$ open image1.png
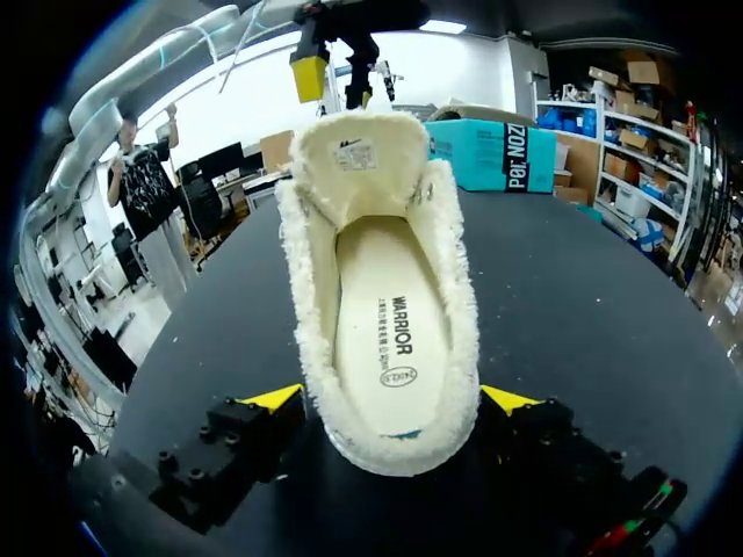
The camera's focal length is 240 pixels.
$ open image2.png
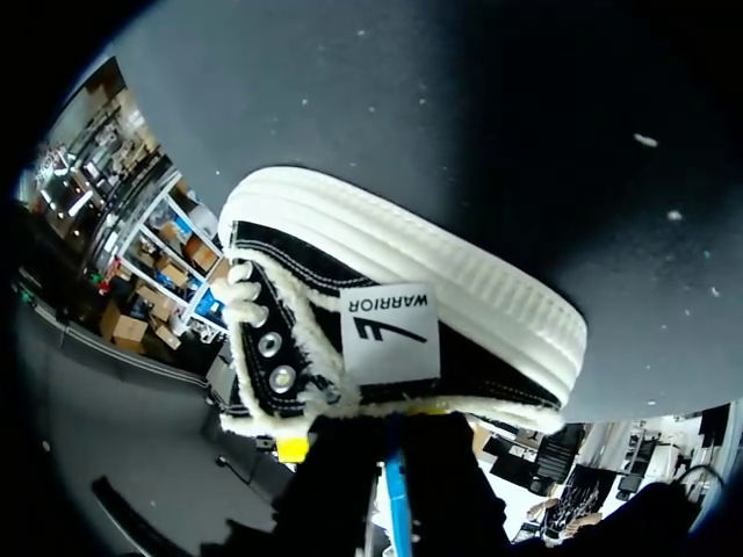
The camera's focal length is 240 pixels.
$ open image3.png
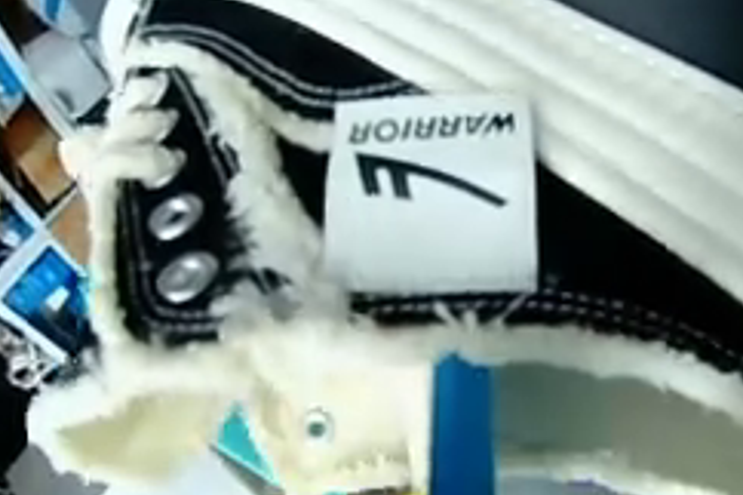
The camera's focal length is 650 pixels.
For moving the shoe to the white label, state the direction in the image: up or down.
Up.
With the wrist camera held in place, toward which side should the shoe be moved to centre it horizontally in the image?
Left.
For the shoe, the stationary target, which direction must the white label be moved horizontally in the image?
Right.
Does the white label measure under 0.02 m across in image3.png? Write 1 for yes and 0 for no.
0
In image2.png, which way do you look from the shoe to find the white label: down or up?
Down.
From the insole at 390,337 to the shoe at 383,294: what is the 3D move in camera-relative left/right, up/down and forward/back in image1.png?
0.004 m to the left; 0.020 m up; 0.022 m forward.
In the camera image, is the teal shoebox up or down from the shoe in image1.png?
Up.
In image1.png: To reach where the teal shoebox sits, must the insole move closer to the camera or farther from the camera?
Farther.
